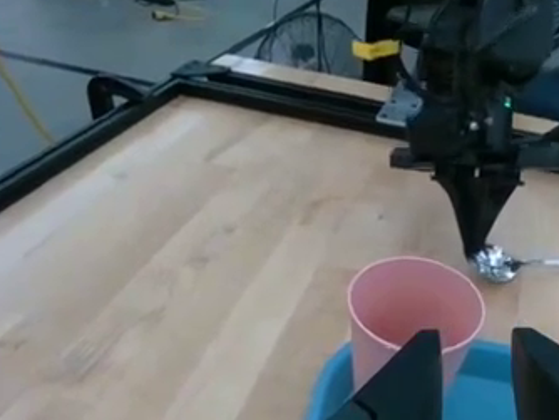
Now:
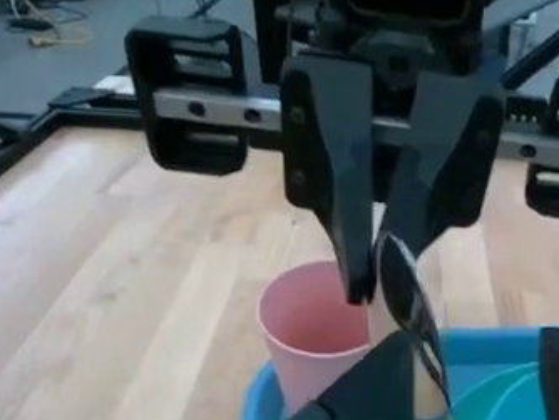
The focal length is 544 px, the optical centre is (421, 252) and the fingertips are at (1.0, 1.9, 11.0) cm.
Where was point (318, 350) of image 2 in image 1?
[397, 342]
